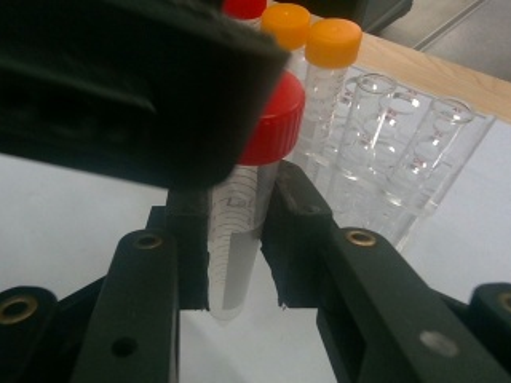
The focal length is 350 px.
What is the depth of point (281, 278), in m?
0.083
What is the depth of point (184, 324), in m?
0.186
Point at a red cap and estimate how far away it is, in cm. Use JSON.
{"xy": [288, 101], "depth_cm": 6.0}
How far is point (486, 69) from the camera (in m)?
1.528
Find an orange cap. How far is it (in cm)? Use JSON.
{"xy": [334, 34], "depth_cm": 13.2}
